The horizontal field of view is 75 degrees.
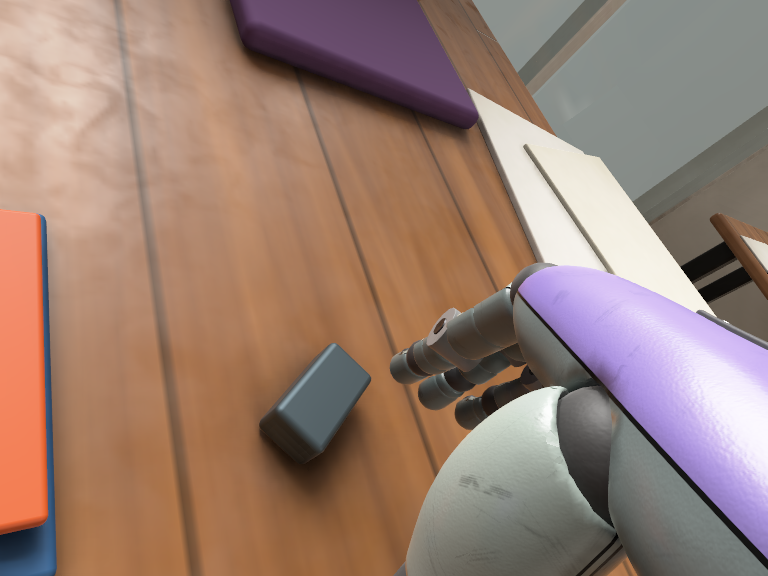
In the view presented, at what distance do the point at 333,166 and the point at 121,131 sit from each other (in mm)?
130

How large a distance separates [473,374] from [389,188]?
8.03 inches

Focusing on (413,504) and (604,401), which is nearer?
(604,401)

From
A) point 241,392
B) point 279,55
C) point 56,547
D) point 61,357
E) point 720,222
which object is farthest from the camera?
point 720,222

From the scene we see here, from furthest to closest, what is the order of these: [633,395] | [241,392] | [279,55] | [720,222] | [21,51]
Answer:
[720,222] > [279,55] > [21,51] > [241,392] > [633,395]

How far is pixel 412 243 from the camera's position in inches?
13.40

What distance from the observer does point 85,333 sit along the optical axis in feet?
0.612

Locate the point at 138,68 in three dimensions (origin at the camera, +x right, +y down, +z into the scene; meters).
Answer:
(-0.136, -0.121, 0.277)

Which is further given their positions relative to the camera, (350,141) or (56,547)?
(350,141)

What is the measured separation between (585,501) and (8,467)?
0.150m

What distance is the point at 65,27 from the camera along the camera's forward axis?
0.262m

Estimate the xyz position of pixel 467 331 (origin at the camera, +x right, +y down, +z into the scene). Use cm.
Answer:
(2.5, 1.3, 15.1)

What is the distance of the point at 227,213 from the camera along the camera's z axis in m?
0.258

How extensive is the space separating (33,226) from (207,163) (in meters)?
0.105

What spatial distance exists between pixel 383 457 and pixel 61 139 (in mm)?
206

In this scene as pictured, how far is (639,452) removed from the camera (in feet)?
0.215

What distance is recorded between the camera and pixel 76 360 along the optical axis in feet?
0.590

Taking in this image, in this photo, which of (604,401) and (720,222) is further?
(720,222)

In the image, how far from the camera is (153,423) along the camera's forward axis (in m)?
0.184

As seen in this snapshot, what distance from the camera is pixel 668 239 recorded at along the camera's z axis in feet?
8.029

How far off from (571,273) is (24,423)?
15.7 cm

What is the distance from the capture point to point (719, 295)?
158.9 cm

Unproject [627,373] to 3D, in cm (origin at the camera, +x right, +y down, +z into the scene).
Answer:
(3.7, 1.3, 7.5)
